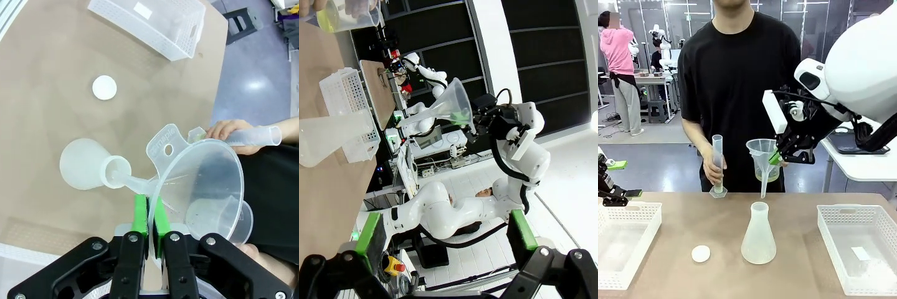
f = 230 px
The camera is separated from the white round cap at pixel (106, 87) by 476 millimetres.
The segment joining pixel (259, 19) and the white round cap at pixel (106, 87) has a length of 2108 millimetres.
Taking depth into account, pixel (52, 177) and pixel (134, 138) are 206 millimetres apart.
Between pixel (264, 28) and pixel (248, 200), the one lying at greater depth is pixel (264, 28).
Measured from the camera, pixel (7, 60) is 361 millimetres away.
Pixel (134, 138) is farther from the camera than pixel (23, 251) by 145 millimetres.
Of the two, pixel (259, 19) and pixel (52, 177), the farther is pixel (259, 19).
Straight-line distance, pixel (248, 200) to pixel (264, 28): 3087 millimetres.
